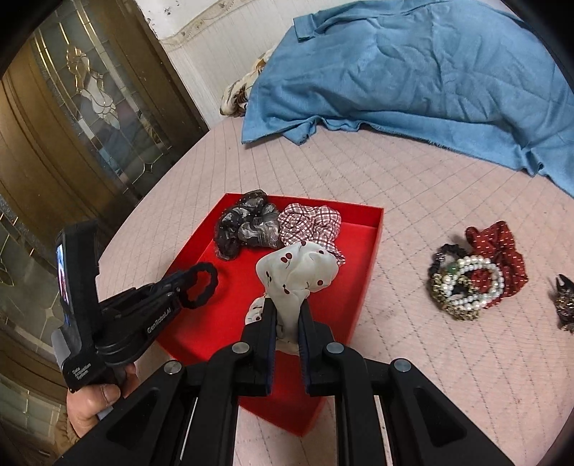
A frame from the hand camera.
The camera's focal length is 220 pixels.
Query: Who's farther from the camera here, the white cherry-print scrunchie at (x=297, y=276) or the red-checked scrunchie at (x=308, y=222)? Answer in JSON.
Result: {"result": "red-checked scrunchie"}
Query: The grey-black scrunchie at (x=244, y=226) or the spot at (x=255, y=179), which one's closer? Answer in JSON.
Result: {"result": "grey-black scrunchie at (x=244, y=226)"}
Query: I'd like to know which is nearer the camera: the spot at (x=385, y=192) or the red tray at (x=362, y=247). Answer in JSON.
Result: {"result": "red tray at (x=362, y=247)"}
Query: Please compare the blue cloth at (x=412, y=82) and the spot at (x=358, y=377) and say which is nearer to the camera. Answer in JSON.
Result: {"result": "spot at (x=358, y=377)"}
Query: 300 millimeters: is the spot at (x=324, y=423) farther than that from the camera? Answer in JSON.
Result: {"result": false}
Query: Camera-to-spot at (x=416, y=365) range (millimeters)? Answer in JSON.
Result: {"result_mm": 150}
